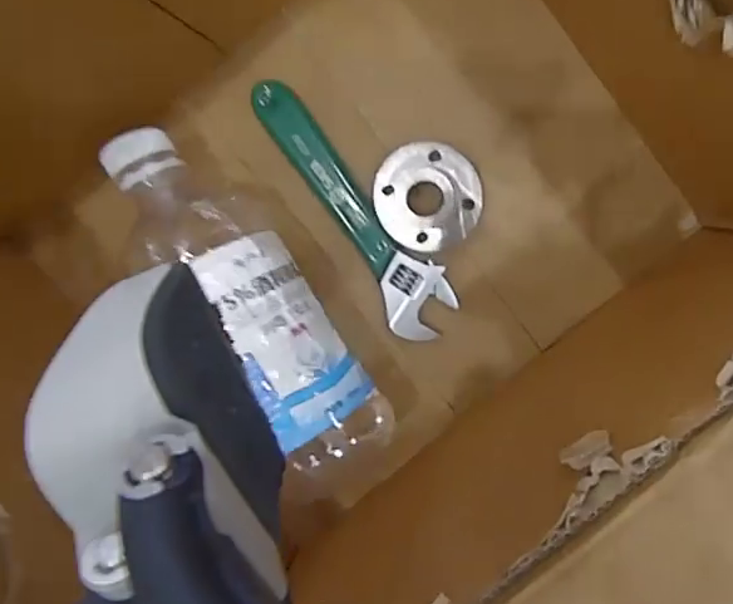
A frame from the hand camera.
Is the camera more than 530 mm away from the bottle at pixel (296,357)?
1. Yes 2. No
2
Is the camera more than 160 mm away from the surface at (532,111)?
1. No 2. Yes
2
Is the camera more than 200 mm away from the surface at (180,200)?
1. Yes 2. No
1
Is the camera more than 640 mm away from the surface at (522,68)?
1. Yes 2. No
2
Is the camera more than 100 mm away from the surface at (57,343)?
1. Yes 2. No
1
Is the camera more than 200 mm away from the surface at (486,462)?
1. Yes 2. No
1
